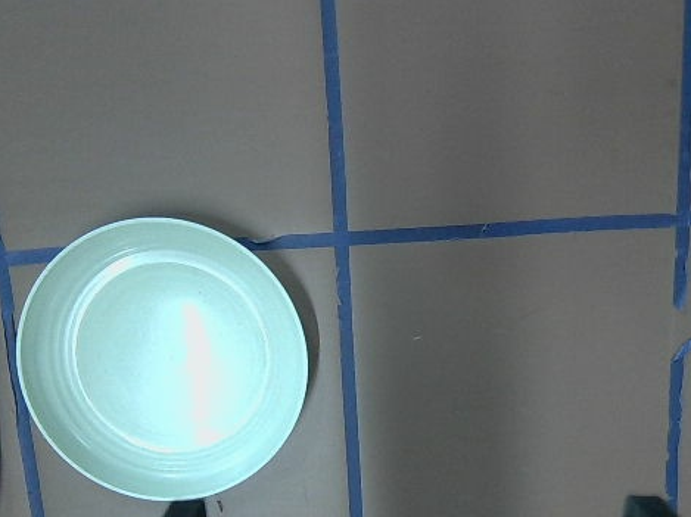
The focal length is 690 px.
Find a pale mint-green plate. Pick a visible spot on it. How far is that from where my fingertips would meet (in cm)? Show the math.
Where the fingertips would meet: pixel (413, 516), depth ≈ 15.9 cm
Pale mint-green plate: pixel (161, 351), depth ≈ 48.8 cm
Ahead = object depth − fingertip depth = 48.8 − 15.9 = 32.9 cm
Right of the fingertips ≈ -15.5 cm
Down from the fingertips ≈ -3.7 cm
Distance = √(ahead² + right² + down²) = √(32.9² + (-15.5)² + (-3.7)²) = 36.6 cm
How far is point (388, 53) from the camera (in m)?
0.455
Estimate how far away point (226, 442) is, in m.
0.499
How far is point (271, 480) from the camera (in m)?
0.512
